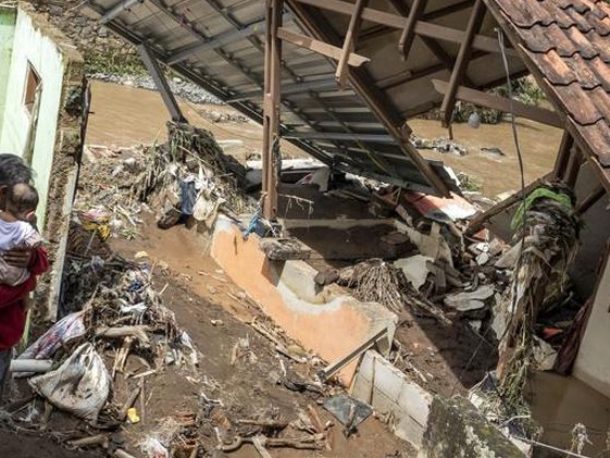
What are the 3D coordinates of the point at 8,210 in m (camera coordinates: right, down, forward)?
(-1.51, -0.09, 3.90)

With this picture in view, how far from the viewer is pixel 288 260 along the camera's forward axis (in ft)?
28.4

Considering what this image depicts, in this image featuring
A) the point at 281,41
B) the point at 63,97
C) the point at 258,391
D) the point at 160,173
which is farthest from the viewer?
the point at 160,173

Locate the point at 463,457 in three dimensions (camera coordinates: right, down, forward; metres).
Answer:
(0.76, 1.11, 4.02)

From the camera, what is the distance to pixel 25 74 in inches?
300

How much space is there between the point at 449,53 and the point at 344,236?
3455 mm

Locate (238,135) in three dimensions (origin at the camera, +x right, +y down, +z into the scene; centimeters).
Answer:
(-164, -229, 1911)

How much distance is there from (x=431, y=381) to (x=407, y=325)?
0.95 metres

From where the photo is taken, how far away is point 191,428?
254 inches

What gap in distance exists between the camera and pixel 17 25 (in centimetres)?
820

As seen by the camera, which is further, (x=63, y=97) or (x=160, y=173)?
(x=160, y=173)

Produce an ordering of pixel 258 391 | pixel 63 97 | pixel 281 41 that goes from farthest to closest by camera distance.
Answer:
pixel 281 41
pixel 258 391
pixel 63 97

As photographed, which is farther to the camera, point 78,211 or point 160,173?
point 160,173

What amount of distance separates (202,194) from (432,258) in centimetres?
306

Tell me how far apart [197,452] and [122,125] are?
12.4m

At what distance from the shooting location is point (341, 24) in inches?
334

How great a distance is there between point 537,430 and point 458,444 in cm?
203

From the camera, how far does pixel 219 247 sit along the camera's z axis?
32.7 ft

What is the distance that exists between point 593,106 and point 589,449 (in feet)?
13.6

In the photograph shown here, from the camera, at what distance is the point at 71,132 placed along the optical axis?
606 cm

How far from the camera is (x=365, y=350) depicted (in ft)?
25.0

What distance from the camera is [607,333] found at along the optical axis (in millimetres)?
7814
